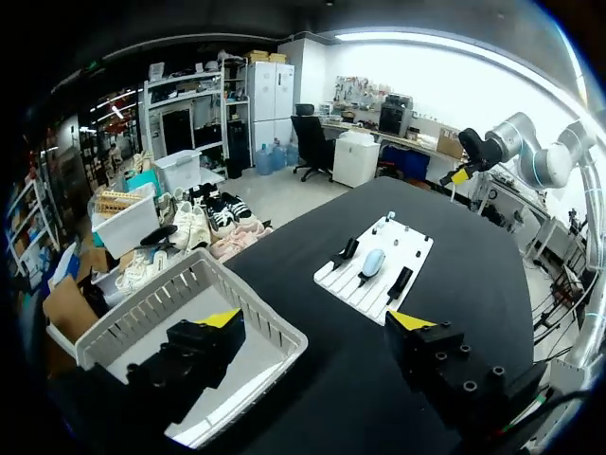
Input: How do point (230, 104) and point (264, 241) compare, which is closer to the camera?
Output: Point (264, 241).
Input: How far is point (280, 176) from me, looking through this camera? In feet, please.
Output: ~9.5 feet.
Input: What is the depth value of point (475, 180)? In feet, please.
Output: ~7.5 feet.
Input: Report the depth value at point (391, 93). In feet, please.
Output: ~8.0 feet.
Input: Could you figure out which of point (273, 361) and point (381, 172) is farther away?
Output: Point (381, 172).
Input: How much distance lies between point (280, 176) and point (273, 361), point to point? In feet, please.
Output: ~9.5 feet.
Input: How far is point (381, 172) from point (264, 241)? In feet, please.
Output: ~8.4 feet.
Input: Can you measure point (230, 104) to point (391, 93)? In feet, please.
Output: ~8.3 feet.
